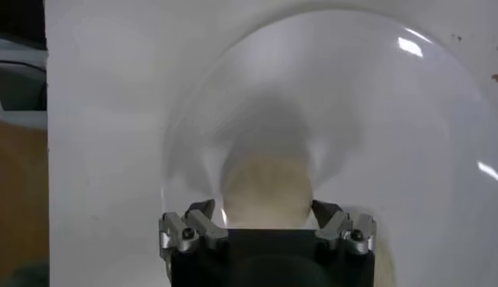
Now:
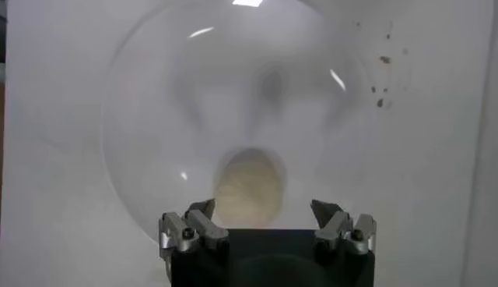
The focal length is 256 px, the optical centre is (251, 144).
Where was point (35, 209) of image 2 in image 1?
out of view
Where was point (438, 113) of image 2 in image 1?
out of view
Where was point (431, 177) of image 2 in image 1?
out of view
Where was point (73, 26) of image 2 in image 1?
[120, 83]
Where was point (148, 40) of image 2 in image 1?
[209, 89]
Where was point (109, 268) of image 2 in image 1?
out of view
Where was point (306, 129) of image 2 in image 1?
[410, 178]
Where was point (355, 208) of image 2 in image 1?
[483, 275]
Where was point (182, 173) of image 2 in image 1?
hidden
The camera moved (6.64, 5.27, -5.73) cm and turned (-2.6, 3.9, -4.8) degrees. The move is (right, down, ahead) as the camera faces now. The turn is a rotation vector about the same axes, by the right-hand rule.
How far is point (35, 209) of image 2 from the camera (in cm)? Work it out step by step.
In image 1: out of view, so can't triangulate
Estimated depth ~ 28.8 cm
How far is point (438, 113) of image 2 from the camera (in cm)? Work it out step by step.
In image 1: out of view, so can't triangulate
Estimated depth ~ 33.7 cm
